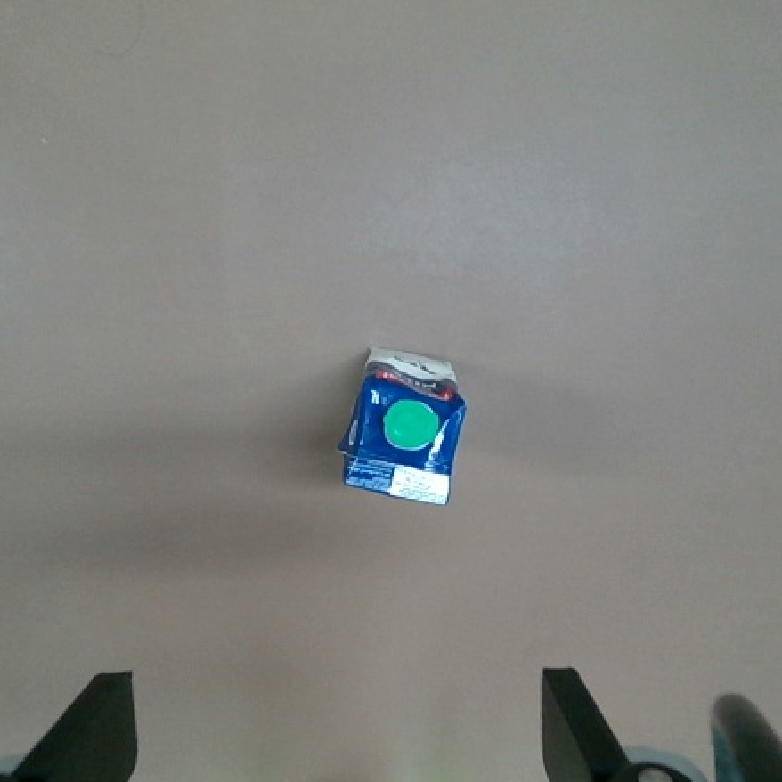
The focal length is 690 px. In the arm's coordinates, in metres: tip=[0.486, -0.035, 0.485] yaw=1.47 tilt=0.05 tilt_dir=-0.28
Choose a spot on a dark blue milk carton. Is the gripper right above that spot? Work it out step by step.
Dark blue milk carton: at (401, 440)
Where the gripper would land: (366, 449)
Offset right in the image ≈ 0.023 m
Offset up in the image ≈ 0.005 m
Image right, in the arm's axes = (cos(yaw), sin(yaw)) = (cos(1.47), sin(1.47)) = (0.101, 0.995)
Image up, in the arm's axes = (-sin(yaw), cos(yaw)) = (-0.995, 0.101)
Move = offset right × image right + offset up × image up = 0.023 × (0.101, 0.995) + 0.005 × (-0.995, 0.101) = (-0.003, 0.023) m
Target = tip + move = (0.486, -0.035) + (-0.003, 0.023) = (0.483, -0.012) m
Length of the move = √((-0.003)² + 0.023²) = 0.023 m
Lined up (within 0.02 m)? 0.023 ≥ 0.02, so no
